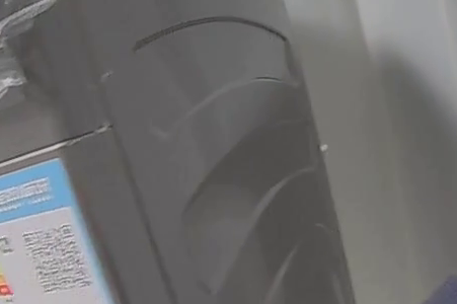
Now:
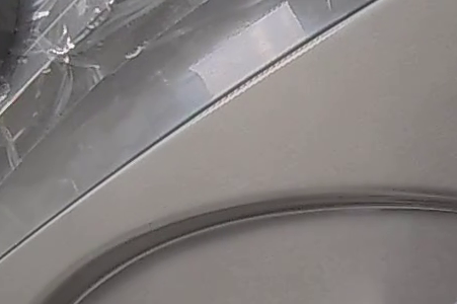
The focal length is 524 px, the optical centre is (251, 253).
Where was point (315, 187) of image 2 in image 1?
out of view
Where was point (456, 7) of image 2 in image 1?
out of view
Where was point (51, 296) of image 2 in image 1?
out of view
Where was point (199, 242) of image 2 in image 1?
out of view
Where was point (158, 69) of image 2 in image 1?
out of view
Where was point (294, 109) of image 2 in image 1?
out of view
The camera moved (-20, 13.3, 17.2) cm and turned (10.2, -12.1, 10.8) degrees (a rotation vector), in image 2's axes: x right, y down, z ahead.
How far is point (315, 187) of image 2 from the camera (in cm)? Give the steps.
Same point in image 1: out of view, so can't triangulate
Depth ≈ 14.3 cm
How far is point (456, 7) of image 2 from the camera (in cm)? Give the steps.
Same point in image 1: out of view, so can't triangulate
Depth ≈ 11.1 cm
